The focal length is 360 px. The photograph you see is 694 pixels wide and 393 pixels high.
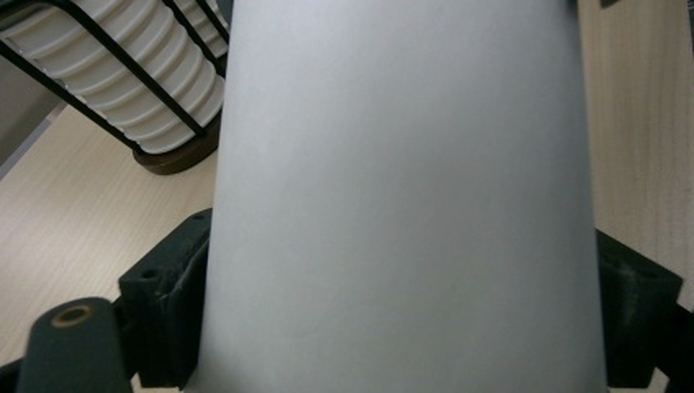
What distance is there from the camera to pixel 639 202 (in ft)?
0.453

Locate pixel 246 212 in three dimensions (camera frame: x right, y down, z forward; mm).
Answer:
(-16, 2, 58)

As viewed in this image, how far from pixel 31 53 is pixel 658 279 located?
0.945ft

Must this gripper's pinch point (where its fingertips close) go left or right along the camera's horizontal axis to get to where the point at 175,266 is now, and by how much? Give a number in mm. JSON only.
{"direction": "left", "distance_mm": 42}

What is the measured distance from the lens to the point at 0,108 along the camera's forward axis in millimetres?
1350

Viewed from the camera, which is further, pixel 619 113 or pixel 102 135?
pixel 102 135

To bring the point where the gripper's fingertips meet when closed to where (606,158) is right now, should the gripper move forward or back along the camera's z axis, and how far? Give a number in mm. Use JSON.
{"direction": "forward", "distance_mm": 39}

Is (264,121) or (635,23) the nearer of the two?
(264,121)

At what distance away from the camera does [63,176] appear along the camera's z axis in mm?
347

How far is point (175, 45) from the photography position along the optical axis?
233 mm

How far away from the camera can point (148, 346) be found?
6.6 centimetres

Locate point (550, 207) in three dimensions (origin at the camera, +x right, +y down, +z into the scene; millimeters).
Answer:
(31, 2, 54)

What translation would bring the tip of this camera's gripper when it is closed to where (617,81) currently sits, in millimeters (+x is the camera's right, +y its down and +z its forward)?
(120, -63, 55)

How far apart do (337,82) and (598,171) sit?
14.7 centimetres

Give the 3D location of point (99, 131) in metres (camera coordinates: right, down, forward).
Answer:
(-0.259, -0.068, 0.368)

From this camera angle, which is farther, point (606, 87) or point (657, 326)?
point (606, 87)

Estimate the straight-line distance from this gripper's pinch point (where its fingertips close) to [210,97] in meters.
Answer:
0.199

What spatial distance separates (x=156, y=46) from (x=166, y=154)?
7.9 cm

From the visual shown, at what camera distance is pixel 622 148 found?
151mm

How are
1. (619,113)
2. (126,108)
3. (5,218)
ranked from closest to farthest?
(619,113) → (126,108) → (5,218)

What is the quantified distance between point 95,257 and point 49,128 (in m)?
0.283

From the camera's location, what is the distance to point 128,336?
0.209 ft

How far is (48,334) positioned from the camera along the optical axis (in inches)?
2.17

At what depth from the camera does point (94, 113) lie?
248mm

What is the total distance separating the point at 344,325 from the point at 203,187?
22.3cm

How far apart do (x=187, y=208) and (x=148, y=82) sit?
0.084m

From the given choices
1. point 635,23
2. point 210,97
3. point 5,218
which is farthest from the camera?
point 5,218
